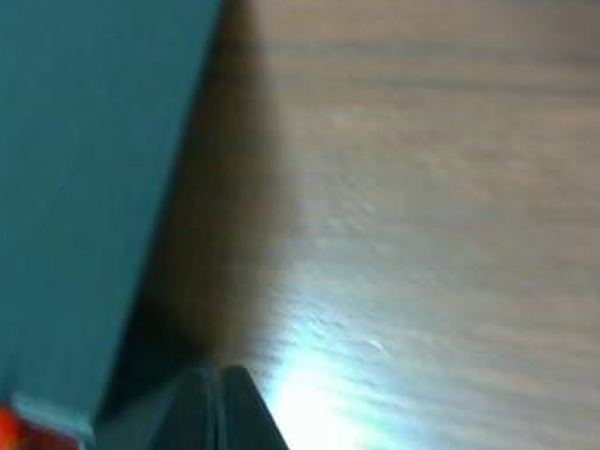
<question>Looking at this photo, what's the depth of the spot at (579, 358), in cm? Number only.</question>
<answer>19.4</answer>
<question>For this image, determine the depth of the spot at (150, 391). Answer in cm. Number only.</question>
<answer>18.7</answer>
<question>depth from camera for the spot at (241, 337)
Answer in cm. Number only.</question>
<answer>22.7</answer>
